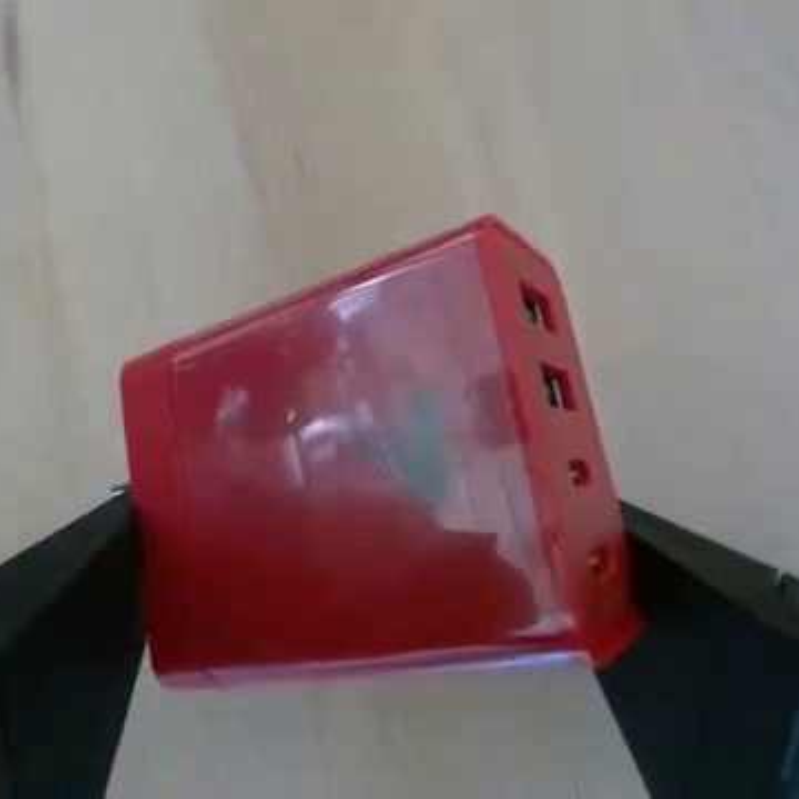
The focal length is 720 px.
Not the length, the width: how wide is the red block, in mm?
58
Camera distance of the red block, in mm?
80
